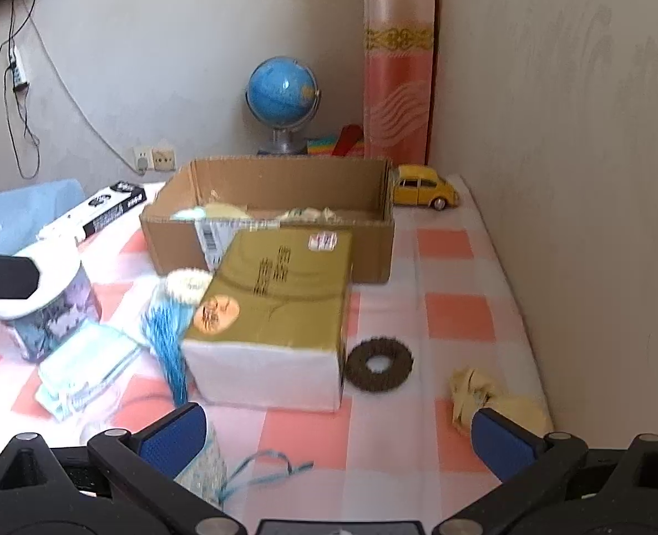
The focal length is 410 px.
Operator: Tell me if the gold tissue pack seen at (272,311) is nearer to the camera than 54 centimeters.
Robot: Yes.
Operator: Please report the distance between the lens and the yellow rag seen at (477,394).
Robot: Around 23.4 centimeters.
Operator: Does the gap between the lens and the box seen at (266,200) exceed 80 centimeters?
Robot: No.
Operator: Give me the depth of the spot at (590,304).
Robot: Around 21.7 centimeters.
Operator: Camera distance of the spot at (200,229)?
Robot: It's roughly 34.2 centimeters from the lens.
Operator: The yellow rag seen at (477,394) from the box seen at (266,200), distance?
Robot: ~32.0 centimeters
